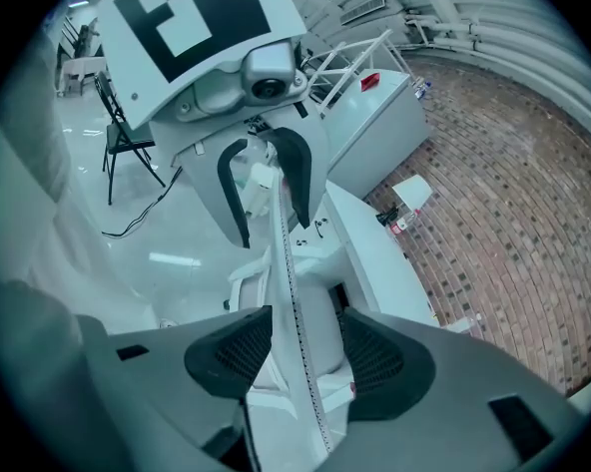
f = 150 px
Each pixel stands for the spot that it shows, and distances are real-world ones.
Report the point-to-point distance between the spot at pixel (360,209) and the spot at pixel (197,201).
Answer: 120.8 cm.
Are the camera and the spot at pixel (427,293) less than 30 cm apart? Answer yes or no.
Answer: No.
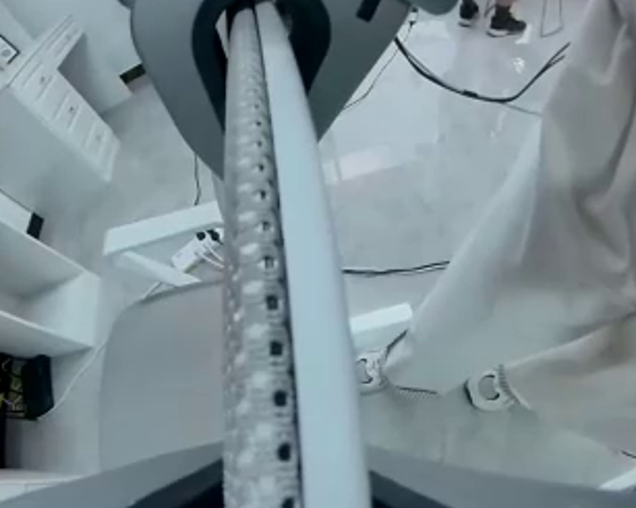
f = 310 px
Report the point-to-point distance between the spot at pixel (73,173) and the spot at pixel (537,98).
Answer: 230.1 cm.
Are the camera and the spot at pixel (537,98) less than 90 cm apart? Answer yes or no.
Answer: No.
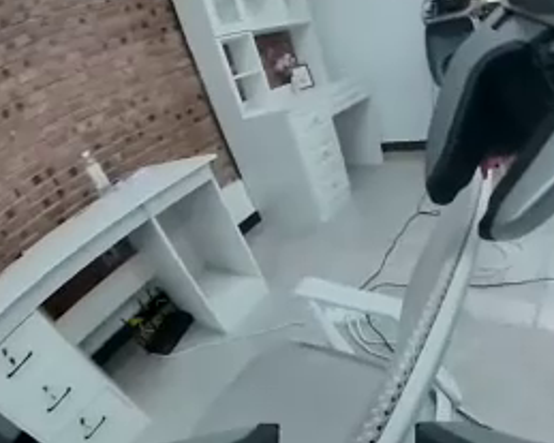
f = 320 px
Report the point-to-point distance between the spot at pixel (542,245) and the spot at pixel (150,371).
Answer: 197.9 cm.
Are the camera and the spot at pixel (105,337) less than 400 cm apart? Answer yes or no.
Answer: Yes.
